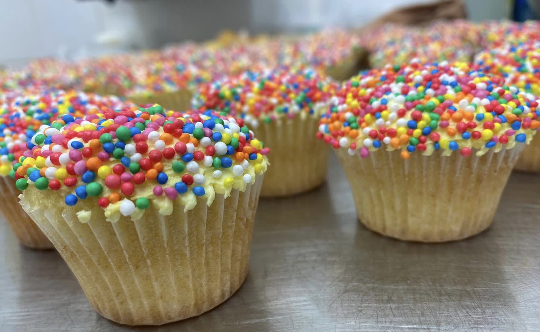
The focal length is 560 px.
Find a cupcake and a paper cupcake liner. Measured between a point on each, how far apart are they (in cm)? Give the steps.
Cupcake: at (148, 207), depth ≈ 14.9 cm
Paper cupcake liner: at (155, 256), depth ≈ 16.0 cm
Gap in the image plane ≈ 1.5 cm
Depth gap = 16.0 − 14.9 = 1.1 cm
Distance = √(gap in the image plane² + depth gap²) = √(1.5² + 1.1²) = 1.9 cm
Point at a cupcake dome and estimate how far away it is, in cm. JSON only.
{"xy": [142, 159], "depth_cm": 14.9}
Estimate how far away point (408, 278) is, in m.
0.18
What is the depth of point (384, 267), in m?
0.18
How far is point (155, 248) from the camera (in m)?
0.16
